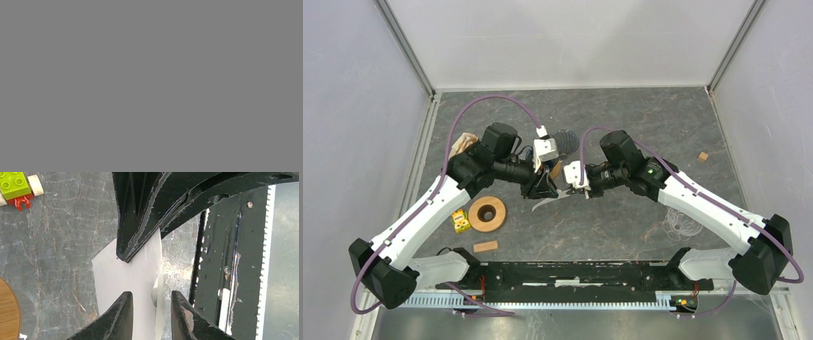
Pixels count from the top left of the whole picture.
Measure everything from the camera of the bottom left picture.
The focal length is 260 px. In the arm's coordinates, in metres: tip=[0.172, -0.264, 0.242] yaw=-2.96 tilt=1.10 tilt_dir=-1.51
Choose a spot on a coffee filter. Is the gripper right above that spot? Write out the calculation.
Coffee filter: pixel (134, 278)
Spot straight below the gripper: (148, 297)
Offset right in the image ≈ -0.006 m
Offset up in the image ≈ 0.014 m
Image right, in the arm's axes = (cos(yaw), sin(yaw)) = (cos(-2.96), sin(-2.96)) = (-0.984, -0.181)
Image up, in the arm's axes = (-sin(yaw), cos(yaw)) = (0.181, -0.984)
Move = offset right × image right + offset up × image up = -0.006 × (-0.984, -0.181) + 0.014 × (0.181, -0.984) = (0.008, -0.013) m
Goal = tip + move = (0.172, -0.264) + (0.008, -0.013) = (0.180, -0.277) m
Distance to move = √(0.008² + (-0.013)²) = 0.015 m
Lined up (within 0.02 m)? 0.015 < 0.02, so yes
